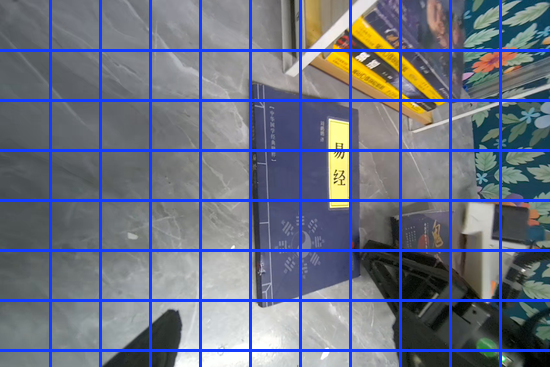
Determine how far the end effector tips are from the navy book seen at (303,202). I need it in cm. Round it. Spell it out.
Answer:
fourteen centimetres
